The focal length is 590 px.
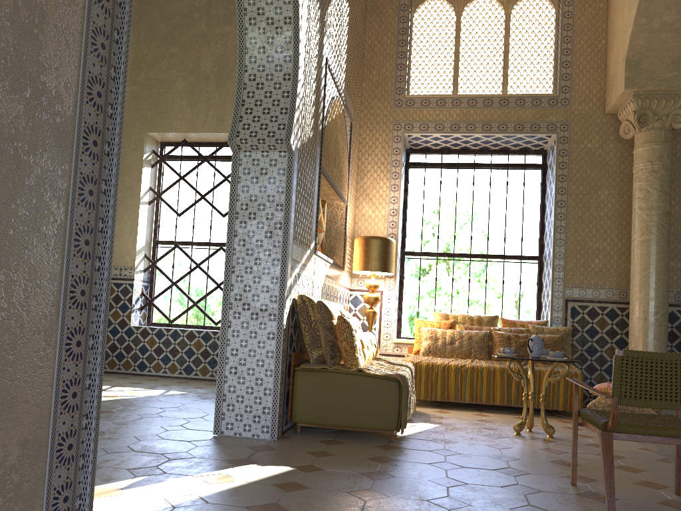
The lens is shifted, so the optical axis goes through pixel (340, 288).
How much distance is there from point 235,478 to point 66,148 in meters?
3.01

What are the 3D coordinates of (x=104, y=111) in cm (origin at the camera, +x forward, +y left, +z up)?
(285, 114, 86)

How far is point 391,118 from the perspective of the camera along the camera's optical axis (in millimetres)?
11361

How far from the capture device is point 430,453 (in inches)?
238

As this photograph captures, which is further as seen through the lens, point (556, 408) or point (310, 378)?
point (556, 408)

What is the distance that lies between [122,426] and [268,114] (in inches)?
149

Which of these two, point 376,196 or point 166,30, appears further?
point 166,30

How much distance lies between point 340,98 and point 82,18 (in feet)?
22.1

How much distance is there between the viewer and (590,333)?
10.5 metres

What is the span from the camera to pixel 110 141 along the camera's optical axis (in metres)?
2.92

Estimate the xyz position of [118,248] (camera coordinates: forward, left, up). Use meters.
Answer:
(12.09, 4.57, 0.82)

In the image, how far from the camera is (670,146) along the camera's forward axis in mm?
9686

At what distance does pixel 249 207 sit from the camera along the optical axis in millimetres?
6433

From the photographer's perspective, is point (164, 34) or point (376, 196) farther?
point (164, 34)

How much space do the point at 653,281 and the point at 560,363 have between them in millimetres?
3362

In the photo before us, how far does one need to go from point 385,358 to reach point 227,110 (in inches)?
246

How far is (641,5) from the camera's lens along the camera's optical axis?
9.14 metres

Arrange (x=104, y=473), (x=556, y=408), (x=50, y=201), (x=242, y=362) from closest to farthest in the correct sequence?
(x=50, y=201), (x=104, y=473), (x=242, y=362), (x=556, y=408)

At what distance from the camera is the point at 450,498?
176 inches

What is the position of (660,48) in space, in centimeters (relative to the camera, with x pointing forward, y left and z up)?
(949, -515, 386)

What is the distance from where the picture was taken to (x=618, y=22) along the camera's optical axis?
33.3 ft

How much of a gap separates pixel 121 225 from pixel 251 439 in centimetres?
746

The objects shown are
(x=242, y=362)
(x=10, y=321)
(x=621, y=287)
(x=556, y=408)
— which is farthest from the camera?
(x=621, y=287)
